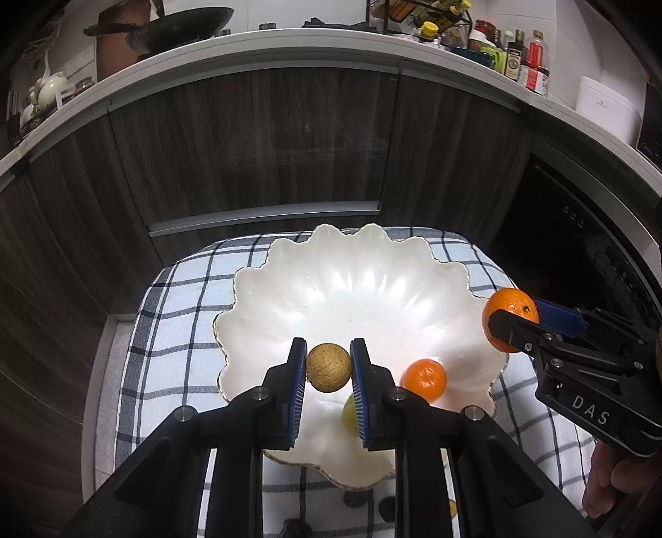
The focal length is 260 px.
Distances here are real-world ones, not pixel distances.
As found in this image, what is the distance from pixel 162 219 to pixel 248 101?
34.3 centimetres

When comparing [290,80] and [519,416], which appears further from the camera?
[290,80]

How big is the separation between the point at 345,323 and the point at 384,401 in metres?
0.221

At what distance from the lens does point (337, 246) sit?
0.318m

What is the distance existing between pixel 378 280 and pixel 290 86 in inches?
14.79

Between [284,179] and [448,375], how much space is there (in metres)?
0.471

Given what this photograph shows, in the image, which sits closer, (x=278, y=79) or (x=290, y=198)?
(x=278, y=79)

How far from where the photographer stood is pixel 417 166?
519 mm

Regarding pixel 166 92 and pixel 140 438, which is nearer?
pixel 140 438

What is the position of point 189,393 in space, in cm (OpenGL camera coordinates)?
(-14.9, -12.0, -22.6)

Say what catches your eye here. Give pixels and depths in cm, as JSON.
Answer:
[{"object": "brown round fruit", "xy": [328, 367], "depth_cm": 10.6}, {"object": "scalloped white bowl", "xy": [348, 286], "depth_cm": 32.3}]

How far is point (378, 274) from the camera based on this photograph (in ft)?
1.060

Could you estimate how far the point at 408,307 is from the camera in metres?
0.308

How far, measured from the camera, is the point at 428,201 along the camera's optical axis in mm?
597

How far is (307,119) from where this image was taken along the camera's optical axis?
41.3 centimetres

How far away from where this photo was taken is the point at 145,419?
0.194m

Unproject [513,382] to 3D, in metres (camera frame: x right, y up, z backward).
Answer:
(0.231, -0.125, -0.236)

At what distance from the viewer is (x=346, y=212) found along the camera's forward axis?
0.580 m
